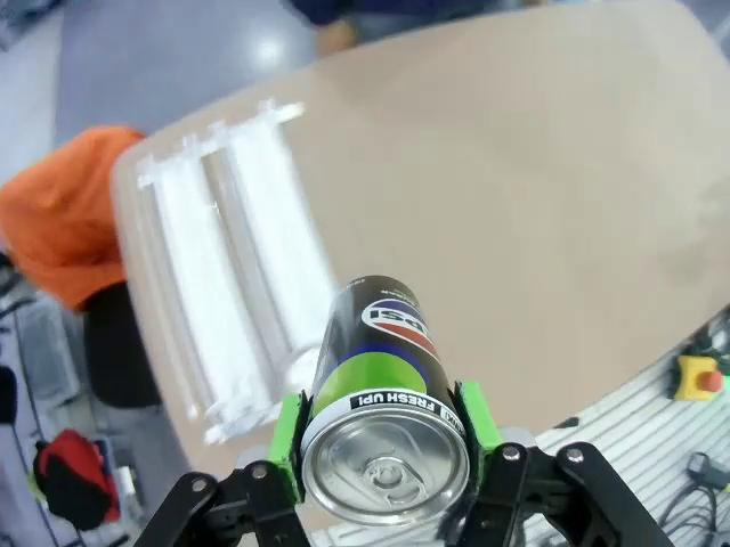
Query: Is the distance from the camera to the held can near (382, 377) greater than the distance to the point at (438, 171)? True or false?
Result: False.
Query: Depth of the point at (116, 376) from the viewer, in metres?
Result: 0.968 m from the camera.
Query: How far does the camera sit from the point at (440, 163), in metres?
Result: Estimated at 0.517 m.
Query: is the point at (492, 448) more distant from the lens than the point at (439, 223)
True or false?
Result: False.
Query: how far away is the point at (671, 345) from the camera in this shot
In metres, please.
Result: The point at (671, 345) sits about 0.478 m away.
